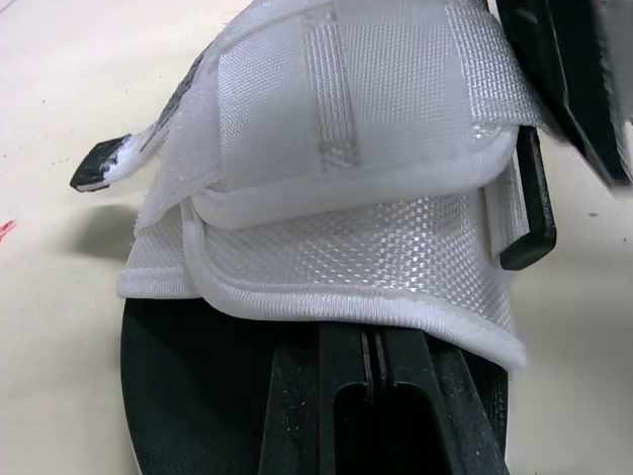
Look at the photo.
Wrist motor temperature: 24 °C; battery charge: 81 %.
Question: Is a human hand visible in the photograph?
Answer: No, none is visible.

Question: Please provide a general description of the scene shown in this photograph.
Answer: The photograph shows a close view of an item made of white woven fabric straps with smooth white edging, attached to a dark, rounded base. It rests on a pale surface that bears a few small specks and a red mark at the left. Black parts, probably belonging to the gripper, are visible at the bottom centre and the upper right.

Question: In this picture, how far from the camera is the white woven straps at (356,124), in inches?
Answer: 2.7 in.

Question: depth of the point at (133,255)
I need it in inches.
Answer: 4.1 in.

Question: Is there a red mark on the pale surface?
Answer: Yes, there is.

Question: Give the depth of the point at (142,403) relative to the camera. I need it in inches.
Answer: 3.7 in.

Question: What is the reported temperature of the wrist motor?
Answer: The wrist motor temperature is reported as 24 °C.

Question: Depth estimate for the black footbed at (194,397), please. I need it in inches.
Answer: 3.6 in.

